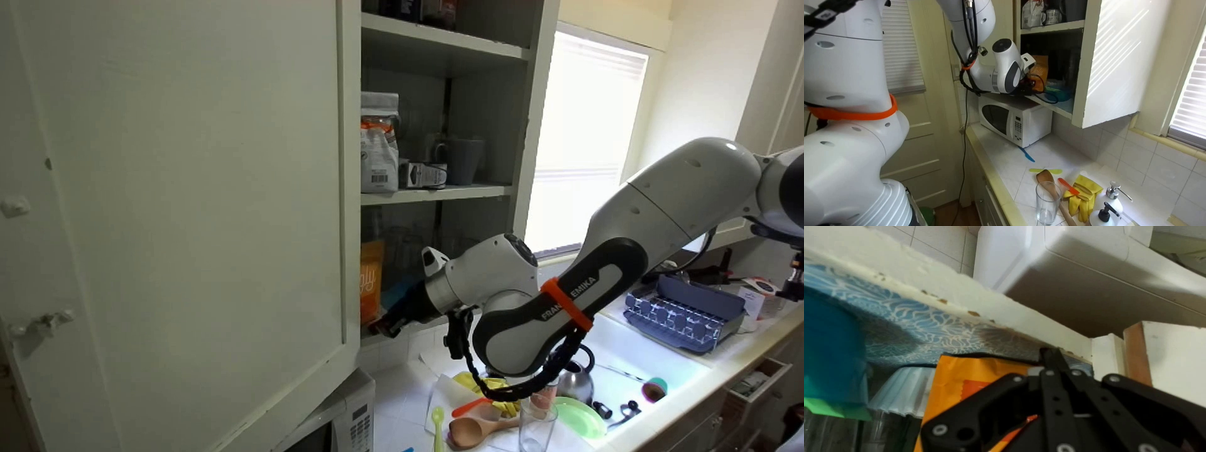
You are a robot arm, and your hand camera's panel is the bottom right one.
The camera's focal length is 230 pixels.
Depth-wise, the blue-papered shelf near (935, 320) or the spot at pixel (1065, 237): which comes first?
blue-papered shelf near (935, 320)
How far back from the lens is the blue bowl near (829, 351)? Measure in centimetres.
10.4
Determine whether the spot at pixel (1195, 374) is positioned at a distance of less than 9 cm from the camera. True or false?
False
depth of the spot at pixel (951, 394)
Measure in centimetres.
17.6
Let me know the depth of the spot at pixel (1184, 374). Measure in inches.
6.4
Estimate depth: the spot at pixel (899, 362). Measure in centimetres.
22.9
